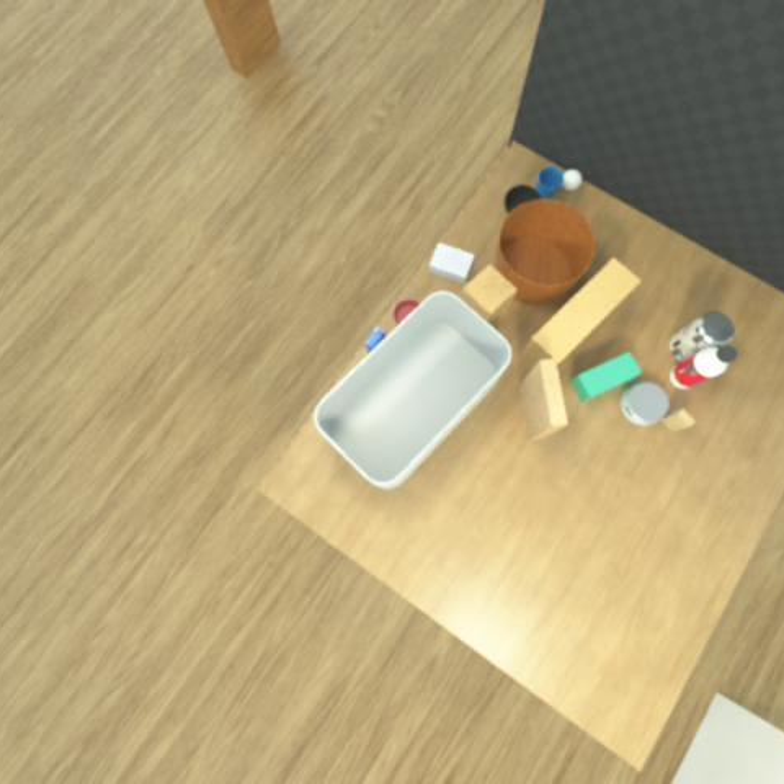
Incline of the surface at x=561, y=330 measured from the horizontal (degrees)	0
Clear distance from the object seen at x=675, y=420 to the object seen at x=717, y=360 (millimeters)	67
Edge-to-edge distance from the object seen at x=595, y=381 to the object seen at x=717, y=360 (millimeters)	83
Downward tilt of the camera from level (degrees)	77
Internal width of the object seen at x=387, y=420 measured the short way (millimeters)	185
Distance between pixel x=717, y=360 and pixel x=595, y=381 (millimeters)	210
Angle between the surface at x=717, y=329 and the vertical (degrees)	90
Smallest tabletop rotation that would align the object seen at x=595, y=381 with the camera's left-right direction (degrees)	24
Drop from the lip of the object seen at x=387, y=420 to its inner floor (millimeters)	147
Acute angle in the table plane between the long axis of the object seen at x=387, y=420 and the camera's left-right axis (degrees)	45
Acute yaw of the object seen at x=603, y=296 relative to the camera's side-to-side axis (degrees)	44
